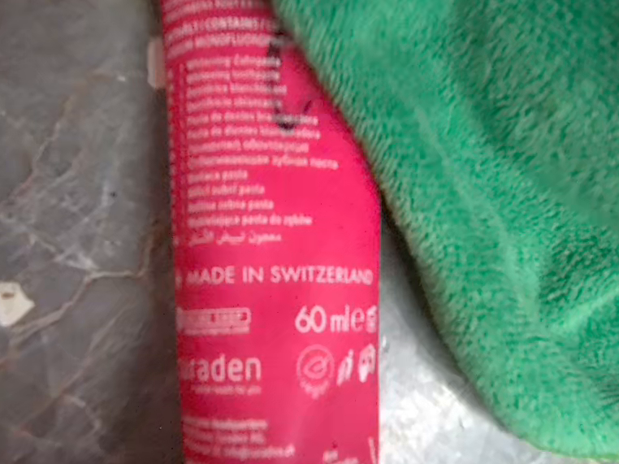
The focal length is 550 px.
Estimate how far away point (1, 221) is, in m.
0.10
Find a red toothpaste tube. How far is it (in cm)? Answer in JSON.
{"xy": [272, 184], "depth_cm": 8.0}
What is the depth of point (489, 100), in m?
0.09
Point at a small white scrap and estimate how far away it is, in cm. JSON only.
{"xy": [12, 306], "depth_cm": 9.5}
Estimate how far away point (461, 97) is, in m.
0.09
